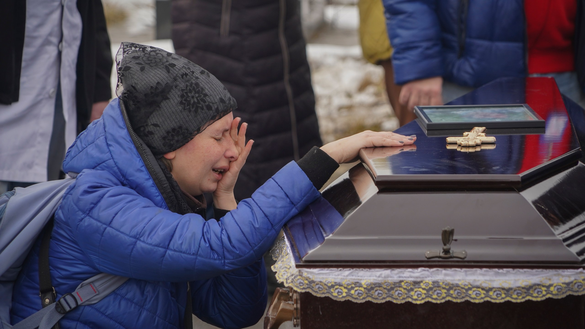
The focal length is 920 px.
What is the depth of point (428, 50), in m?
2.854
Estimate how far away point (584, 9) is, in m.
2.639
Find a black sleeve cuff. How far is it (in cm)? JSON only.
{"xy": [317, 166], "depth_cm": 192.2}
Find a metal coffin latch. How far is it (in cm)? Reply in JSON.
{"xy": [446, 248], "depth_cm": 166.0}
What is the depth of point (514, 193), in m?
1.716
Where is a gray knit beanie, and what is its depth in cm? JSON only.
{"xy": [167, 96], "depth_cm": 195.0}
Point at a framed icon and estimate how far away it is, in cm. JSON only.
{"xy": [478, 117], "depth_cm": 211.6}
